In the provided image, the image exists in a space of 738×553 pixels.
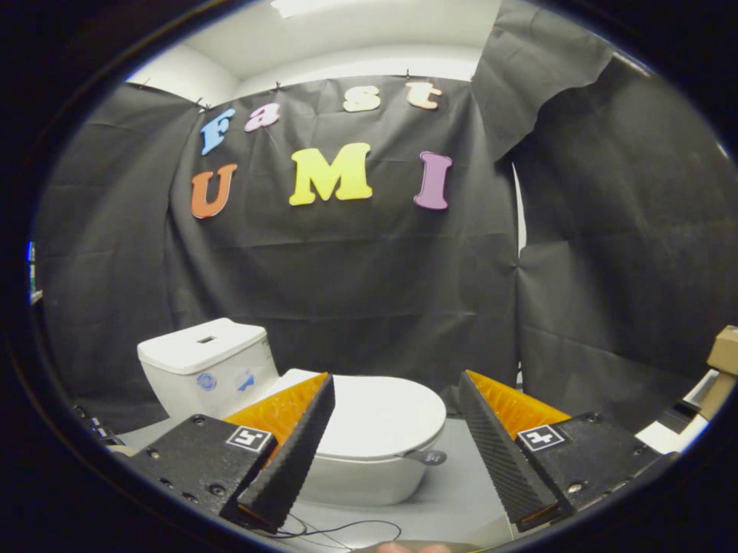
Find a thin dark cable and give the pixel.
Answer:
(337,528)

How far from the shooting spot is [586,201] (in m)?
0.48

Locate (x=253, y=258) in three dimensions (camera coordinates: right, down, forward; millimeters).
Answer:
(-588, -105, 1154)

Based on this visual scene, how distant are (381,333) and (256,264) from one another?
2.404 ft

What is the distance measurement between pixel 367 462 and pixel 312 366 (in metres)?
0.92

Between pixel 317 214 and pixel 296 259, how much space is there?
26.0 centimetres

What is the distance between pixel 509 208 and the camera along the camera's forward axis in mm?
892

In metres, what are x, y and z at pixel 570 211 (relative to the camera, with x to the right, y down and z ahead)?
(0.635, -0.249, 0.572)

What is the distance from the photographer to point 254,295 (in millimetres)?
1183

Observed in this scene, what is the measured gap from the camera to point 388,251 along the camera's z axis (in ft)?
3.58

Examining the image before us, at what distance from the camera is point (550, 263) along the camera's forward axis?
71.6 centimetres

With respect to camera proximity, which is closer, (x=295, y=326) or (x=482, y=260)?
(x=482, y=260)

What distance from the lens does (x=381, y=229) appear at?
1081mm

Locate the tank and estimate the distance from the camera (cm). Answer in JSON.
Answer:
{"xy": [205, 365], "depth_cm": 38.5}

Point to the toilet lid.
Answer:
(382,418)

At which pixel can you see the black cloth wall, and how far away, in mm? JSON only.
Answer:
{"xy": [362, 284], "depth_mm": 1120}

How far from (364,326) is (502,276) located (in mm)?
677

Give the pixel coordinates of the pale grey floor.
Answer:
(454, 491)

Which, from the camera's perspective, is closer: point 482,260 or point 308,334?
point 482,260

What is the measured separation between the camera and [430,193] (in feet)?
3.36

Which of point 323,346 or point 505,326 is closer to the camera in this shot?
point 505,326

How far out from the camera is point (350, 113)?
3.333 feet
